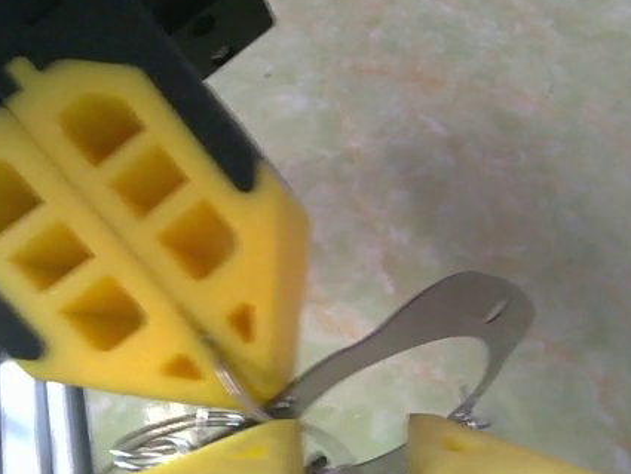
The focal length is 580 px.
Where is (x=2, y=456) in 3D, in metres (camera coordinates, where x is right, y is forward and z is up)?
(-0.182, 0.347, -0.128)

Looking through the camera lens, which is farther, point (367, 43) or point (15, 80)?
point (367, 43)

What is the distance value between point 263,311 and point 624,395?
0.264 metres

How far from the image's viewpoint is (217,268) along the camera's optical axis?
9.6 centimetres

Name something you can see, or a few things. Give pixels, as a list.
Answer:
- keyring (452, 306)

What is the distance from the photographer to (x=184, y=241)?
9.7 centimetres

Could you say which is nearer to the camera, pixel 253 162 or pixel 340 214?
pixel 253 162

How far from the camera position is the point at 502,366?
11.92 inches

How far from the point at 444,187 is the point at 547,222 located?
67mm

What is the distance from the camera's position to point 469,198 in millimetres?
365

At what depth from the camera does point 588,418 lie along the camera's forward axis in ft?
0.942

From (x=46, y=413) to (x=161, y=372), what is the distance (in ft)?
0.996

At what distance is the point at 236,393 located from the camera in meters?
0.096

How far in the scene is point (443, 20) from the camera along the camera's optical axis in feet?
1.482

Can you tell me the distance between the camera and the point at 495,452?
76 mm

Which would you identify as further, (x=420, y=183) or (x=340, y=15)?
(x=340, y=15)

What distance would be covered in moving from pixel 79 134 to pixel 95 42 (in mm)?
15

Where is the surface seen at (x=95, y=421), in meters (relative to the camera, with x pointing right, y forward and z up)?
(-0.127, 0.344, -0.106)
